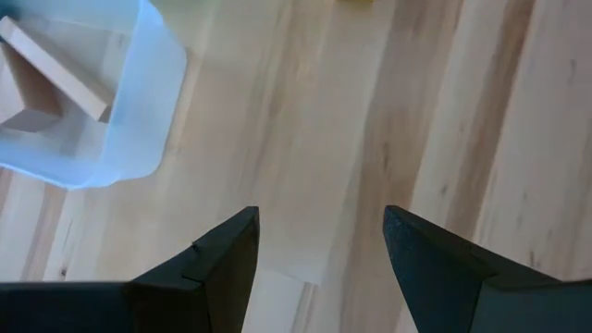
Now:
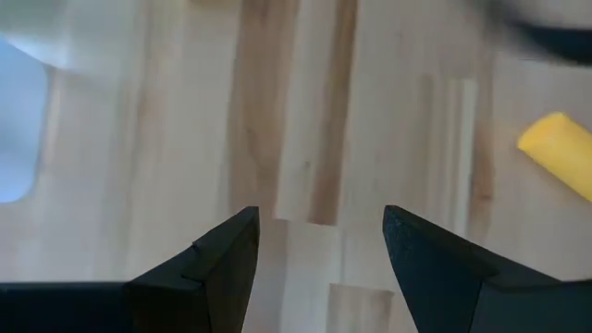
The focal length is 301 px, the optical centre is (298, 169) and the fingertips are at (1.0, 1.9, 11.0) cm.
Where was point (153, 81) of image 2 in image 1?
[289, 83]
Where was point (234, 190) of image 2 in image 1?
[362, 202]
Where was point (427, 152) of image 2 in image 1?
out of view
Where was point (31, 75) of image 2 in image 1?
[172, 59]
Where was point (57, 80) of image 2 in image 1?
[194, 64]
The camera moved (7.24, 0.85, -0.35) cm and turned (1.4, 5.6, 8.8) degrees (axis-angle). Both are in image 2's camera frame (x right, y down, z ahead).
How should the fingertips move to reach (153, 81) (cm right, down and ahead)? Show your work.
Same point in image 1: (289, 83)
Lens distortion: small
Corrected for the turn = (289, 83) rotated by (-1.4, -5.6, -8.8) degrees = (247, 95)
Shift in x = 247 - 153 = 94 px
Pixels from centre = 247 - 298 = -51 px
Depth = (focal length × move right - pixels from centre × move ahead) / shift = (301 × 7.24 - (-51) × (-0.35)) / 94 = (2179.24 - 17.85) / 94 = 2161.39 / 94 = 23.0 cm
Right of the camera = (x - centre x) × depth / focal length = (153 - 298) × 23.0 / 301 = -11.1 cm
Down from the camera = (y - centre y) × depth / focal length = (81 - 169) × 23.0 / 301 = -6.7 cm
From the fingertips = (right, down, depth) - fingertips = (-11.1, -6.7, 23.0) - (1.0, 1.9, 11.0) = (-12.1, -8.6, 12.0) cm
Between the fingers? no
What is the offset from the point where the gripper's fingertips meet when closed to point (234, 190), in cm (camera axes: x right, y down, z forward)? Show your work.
Same point in image 1: (362, 202)
Lens distortion: small
Corrected for the turn = (362, 202) rotated by (-1.4, -5.6, -8.8) degrees = (337, 201)
Shift in x = 337 - 234 = 103 px
Pixels from centre = 337 - 298 = 39 px
Depth = (focal length × move right - pixels from centre × move ahead) / shift = (301 × 7.24 - 39 × (-0.35)) / 103 = (2179.24 - (-13.65)) / 103 = 2192.89 / 103 = 21.3 cm
Right of the camera = (x - centre x) × depth / focal length = (234 - 298) × 21.3 / 301 = -4.5 cm
Down from the camera = (y - centre y) × depth / focal length = (190 - 169) × 21.3 / 301 = 1.5 cm
From the fingertips = (right, down, depth) - fingertips = (-4.5, 1.5, 21.3) - (1.0, 1.9, 11.0) = (-5.5, -0.4, 10.3) cm
Between the fingers? no
